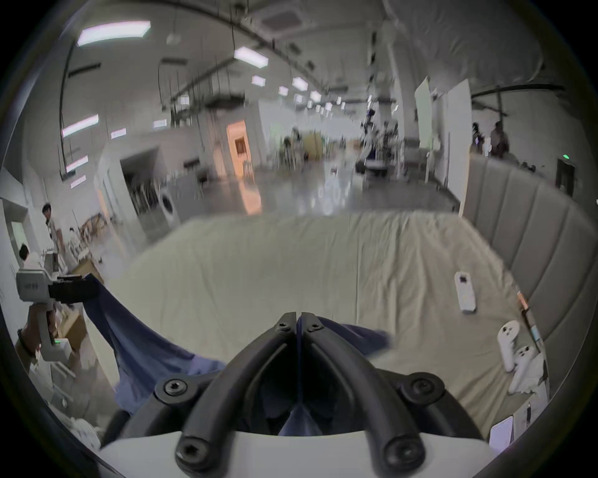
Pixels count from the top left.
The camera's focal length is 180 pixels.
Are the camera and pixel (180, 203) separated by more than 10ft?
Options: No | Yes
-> No
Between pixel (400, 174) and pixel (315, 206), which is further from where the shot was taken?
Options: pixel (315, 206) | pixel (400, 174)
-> pixel (400, 174)
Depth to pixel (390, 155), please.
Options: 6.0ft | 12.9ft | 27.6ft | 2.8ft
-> 12.9ft
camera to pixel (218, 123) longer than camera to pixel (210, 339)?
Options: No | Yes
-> Yes
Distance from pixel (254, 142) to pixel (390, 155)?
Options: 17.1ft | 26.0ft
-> 17.1ft
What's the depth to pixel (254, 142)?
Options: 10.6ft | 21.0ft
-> 21.0ft
